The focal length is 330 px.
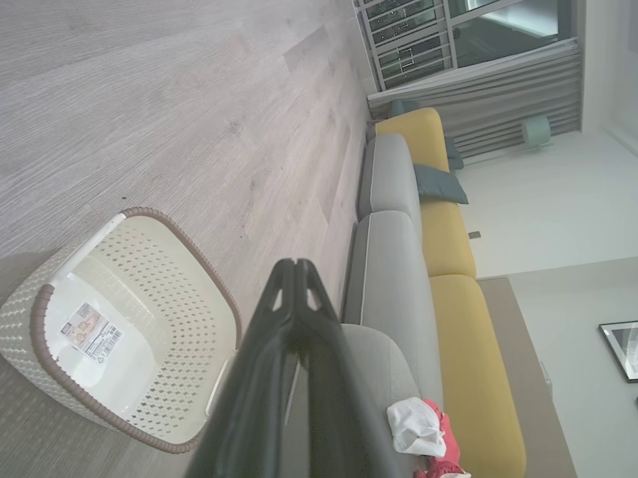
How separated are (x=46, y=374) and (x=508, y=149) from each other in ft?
15.317

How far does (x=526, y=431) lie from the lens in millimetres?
1795

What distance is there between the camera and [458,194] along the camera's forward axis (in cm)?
292.4

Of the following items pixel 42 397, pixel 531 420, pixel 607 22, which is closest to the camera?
pixel 42 397

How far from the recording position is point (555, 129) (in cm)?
379.6

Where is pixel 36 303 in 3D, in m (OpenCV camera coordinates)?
(-0.269, 0.061, 0.290)

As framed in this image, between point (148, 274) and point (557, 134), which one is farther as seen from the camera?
point (557, 134)

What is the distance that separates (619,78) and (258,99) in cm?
428.7

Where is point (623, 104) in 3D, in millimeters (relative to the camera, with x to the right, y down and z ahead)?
(3278, -1448, 3434)

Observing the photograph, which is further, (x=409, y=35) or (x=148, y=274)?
(x=409, y=35)

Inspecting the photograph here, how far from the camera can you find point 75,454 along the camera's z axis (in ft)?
1.364

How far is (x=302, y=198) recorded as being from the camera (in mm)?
1352

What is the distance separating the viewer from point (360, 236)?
6.361ft

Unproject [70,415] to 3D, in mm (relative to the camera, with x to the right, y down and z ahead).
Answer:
(-338, 242, 419)

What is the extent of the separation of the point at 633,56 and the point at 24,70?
4.761 metres

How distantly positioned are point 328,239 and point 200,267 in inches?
42.66

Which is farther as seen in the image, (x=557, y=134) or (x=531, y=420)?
(x=557, y=134)

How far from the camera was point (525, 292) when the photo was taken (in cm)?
265.5

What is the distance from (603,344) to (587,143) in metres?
2.507

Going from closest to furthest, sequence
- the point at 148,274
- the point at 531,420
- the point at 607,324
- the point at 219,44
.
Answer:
the point at 148,274 → the point at 219,44 → the point at 531,420 → the point at 607,324

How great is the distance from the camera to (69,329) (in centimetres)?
43.2

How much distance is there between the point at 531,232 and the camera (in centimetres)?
284.1

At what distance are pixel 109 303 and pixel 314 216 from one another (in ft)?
3.373
